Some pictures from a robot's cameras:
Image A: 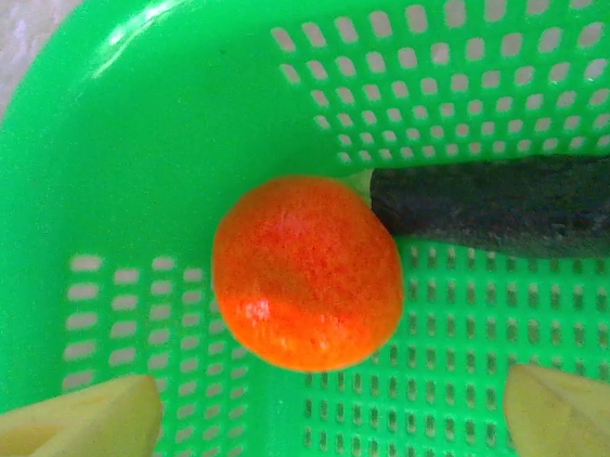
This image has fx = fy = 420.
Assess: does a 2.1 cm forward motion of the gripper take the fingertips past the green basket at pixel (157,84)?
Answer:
nope
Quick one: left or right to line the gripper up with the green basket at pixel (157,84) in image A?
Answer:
left
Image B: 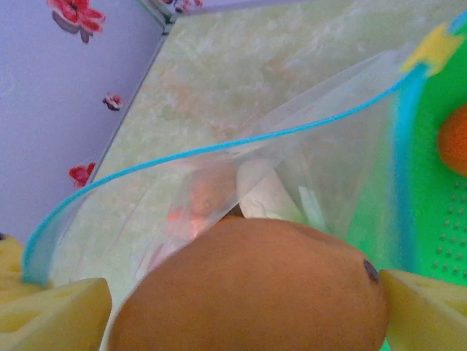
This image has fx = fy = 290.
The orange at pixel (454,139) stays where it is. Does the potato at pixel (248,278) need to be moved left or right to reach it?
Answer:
right
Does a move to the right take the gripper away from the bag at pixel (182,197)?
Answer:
yep
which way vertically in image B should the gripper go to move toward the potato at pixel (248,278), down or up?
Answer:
up
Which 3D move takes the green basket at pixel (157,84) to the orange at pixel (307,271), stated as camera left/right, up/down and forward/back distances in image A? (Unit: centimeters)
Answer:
right by 3.5, down by 4.6, forward by 1.4
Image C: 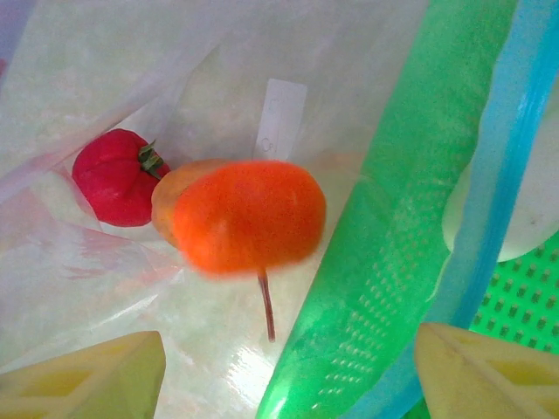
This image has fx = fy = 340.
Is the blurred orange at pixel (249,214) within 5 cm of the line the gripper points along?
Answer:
yep
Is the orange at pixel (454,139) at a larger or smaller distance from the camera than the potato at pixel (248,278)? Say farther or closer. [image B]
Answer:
farther
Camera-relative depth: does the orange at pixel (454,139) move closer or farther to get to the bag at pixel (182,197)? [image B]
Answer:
farther
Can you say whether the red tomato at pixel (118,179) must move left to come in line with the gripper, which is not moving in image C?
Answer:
nope
